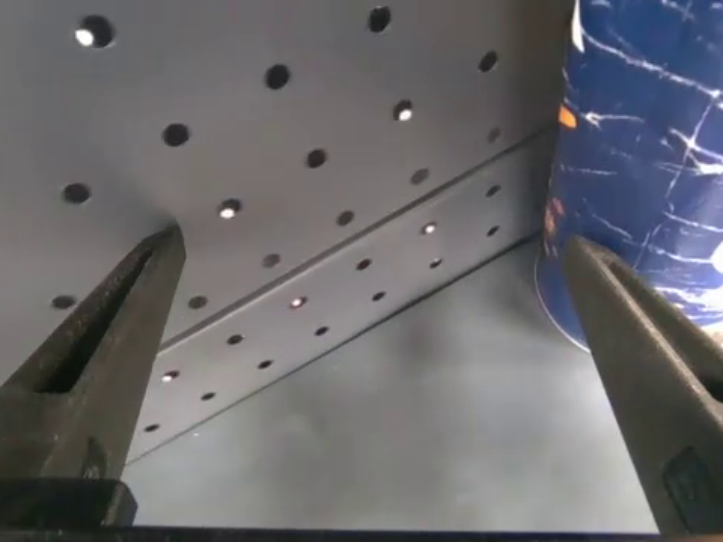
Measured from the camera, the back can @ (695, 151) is 106 millimeters away.
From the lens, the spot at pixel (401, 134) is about 127 millimeters away.
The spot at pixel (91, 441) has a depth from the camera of 77 millimeters.
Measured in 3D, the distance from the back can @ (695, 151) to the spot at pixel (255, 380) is 146 millimeters.
